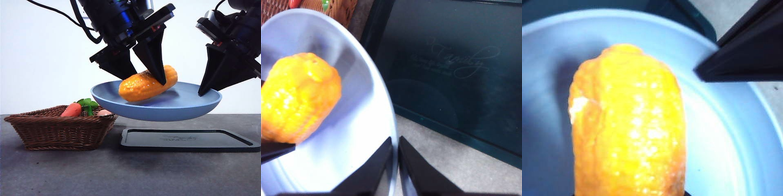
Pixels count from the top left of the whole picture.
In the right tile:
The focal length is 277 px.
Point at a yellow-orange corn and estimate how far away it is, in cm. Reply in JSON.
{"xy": [627, 170], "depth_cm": 9.0}
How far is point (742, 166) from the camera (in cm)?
19.0
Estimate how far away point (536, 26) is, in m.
0.119
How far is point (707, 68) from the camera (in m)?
0.163
